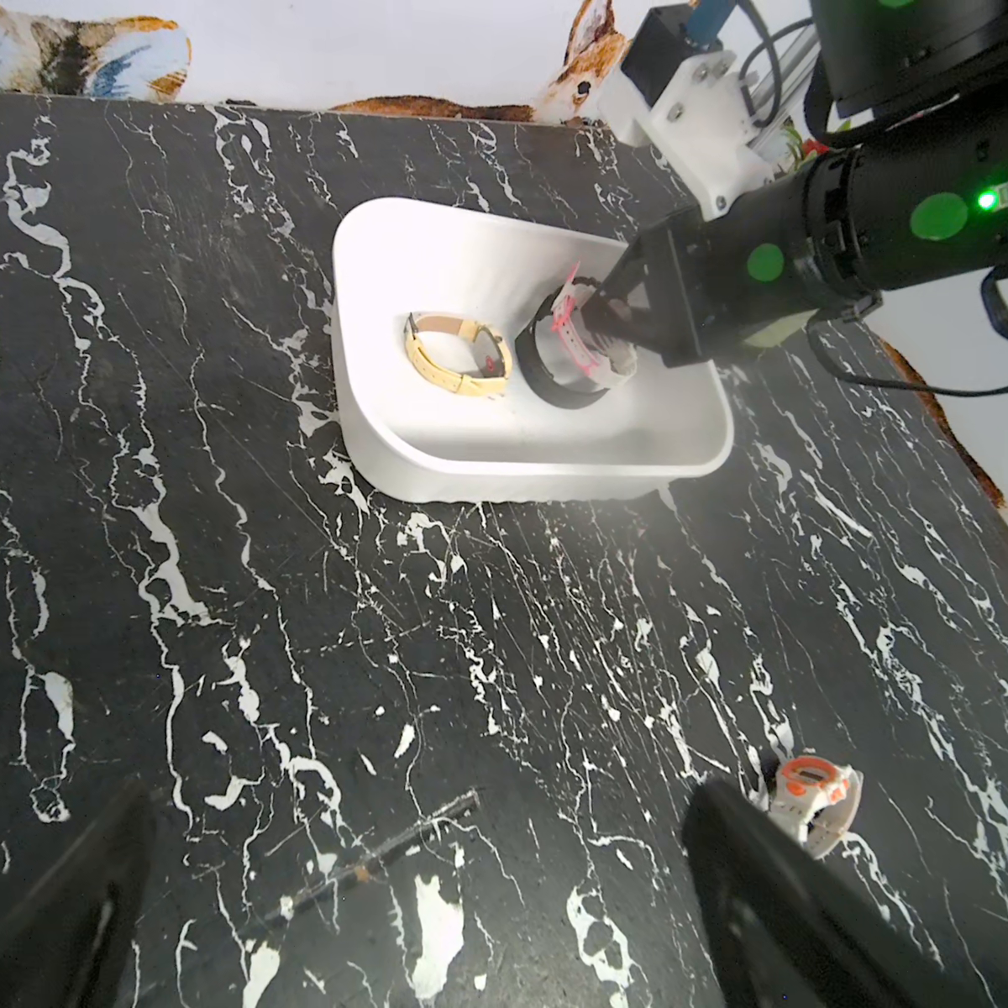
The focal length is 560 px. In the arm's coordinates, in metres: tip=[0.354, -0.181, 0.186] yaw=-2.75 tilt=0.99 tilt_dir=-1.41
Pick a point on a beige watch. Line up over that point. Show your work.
Beige watch: pixel (457, 356)
Spot straight below the gripper: (285, 809)
Gap right in the image ≈ 0.082 m
Gap up in the image ≈ 0.242 m
Image right, in the arm's axes = (cos(yaw), sin(yaw)) = (cos(-2.75), sin(-2.75)) = (-0.924, -0.382)
Image up, in the arm's axes = (-sin(yaw), cos(yaw)) = (0.382, -0.924)
Move = gap right × image right + gap up × image up = 0.082 × (-0.924, -0.382) + 0.242 × (0.382, -0.924) = (0.017, -0.255) m
Goal = tip + move = (0.354, -0.181) + (0.017, -0.255) = (0.371, -0.436) m
Length of the move = √(0.017² + (-0.255)²) = 0.256 m
Lined up already (within 0.02 m)? 0.256 ≥ 0.02, so no
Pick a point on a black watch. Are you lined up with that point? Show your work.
Black watch: pixel (555, 391)
Spot straight below the gripper: (285, 809)
Gap right in the image ≈ 0.144 m
Gap up in the image ≈ 0.224 m
Image right, in the arm's axes = (cos(yaw), sin(yaw)) = (cos(-2.75), sin(-2.75)) = (-0.924, -0.382)
Image up, in the arm's axes = (-sin(yaw), cos(yaw)) = (0.382, -0.924)
Move = gap right × image right + gap up × image up = 0.144 × (-0.924, -0.382) + 0.224 × (0.382, -0.924) = (-0.047, -0.262) m
Goal = tip + move = (0.354, -0.181) + (-0.047, -0.262) = (0.307, -0.443) m
Length of the move = √((-0.047)² + (-0.262)²) = 0.266 m
Lined up (within 0.02 m)? 0.266 ≥ 0.02, so no
